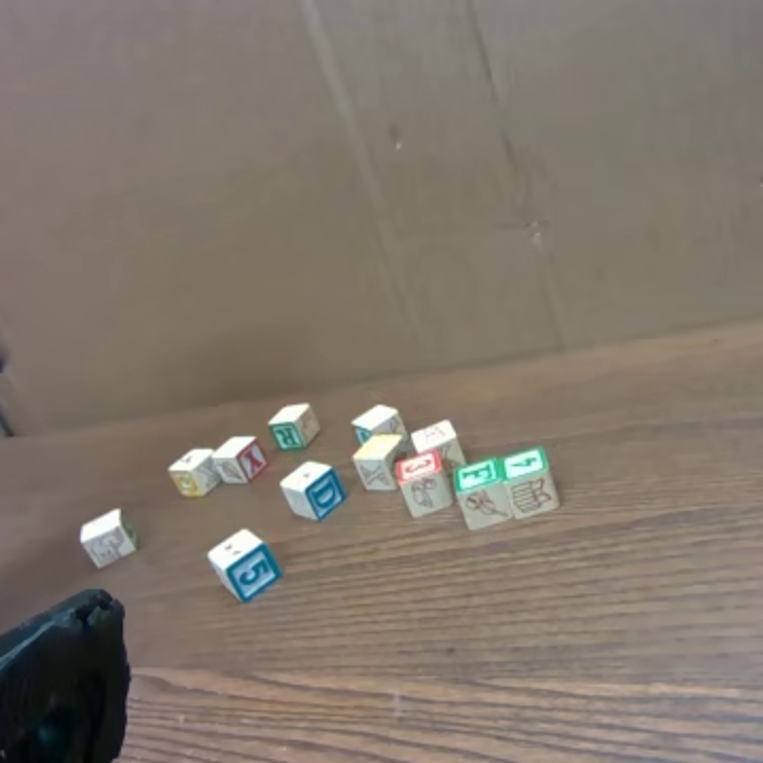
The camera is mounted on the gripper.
**Sweeping your eyes left to right across the picture, which one do you see second, the pale cube near (x=312, y=488) or the whitish cube near (x=482, y=497)?**
The whitish cube.

**Suppose the blue-edged cube near (x=242, y=558) slid a tiny bit right within the picture. Would its on-screen distance from the whitish cube near (x=482, y=497) grow?**
No.

